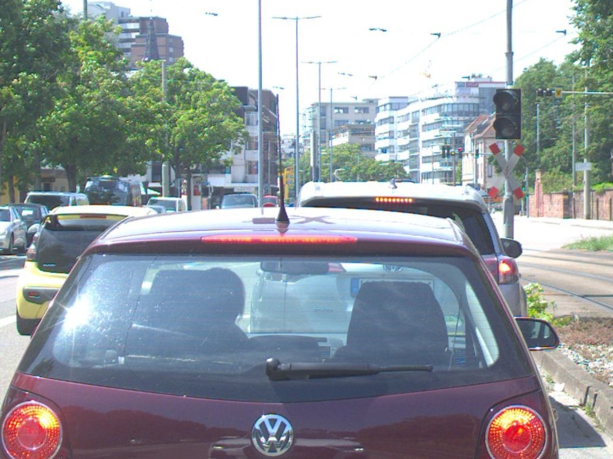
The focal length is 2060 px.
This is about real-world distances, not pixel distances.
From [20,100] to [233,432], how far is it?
66465 mm

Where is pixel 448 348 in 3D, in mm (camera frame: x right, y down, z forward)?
(386, 320, 5588)

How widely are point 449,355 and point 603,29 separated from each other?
72.9 m

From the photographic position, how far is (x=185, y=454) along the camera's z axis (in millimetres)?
5207

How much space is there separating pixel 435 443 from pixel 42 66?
67904mm

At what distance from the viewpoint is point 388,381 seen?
523cm

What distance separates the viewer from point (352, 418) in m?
5.19

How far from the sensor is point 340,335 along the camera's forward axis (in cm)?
524

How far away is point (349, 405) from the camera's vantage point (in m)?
5.23

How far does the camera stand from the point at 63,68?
239 feet

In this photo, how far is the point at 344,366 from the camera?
5359mm

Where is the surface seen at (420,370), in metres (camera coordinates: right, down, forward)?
(0.31, 0.38, 5.56)

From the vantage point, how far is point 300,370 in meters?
5.58

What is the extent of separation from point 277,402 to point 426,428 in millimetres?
382

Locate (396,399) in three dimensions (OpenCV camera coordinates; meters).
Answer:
(0.23, 0.43, 5.24)

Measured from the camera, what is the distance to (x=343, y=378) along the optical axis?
5.63 meters
